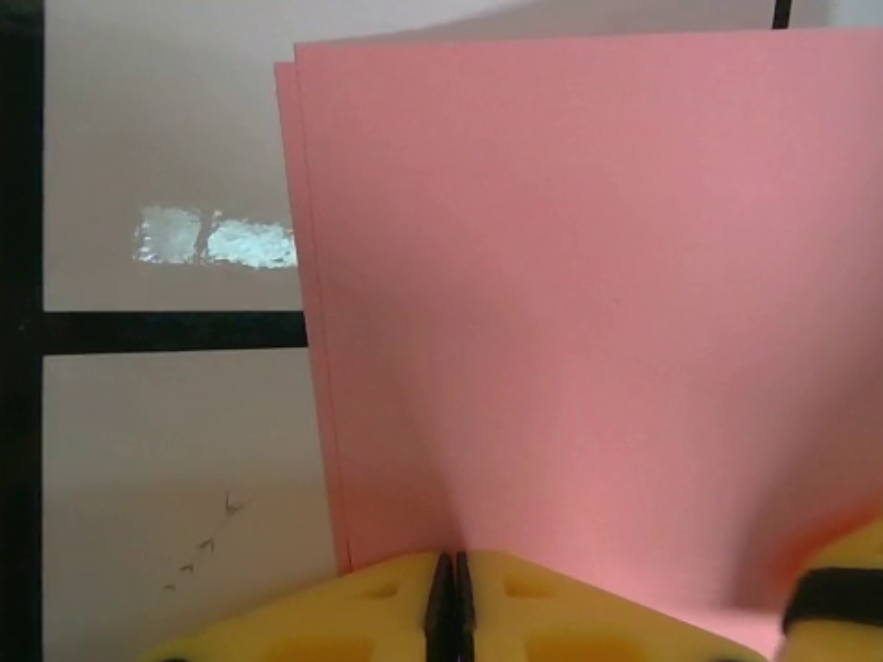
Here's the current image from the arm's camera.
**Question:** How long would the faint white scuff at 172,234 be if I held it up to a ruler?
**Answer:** ~1.5cm.

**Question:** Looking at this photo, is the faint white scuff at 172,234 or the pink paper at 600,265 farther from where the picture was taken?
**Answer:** The pink paper.

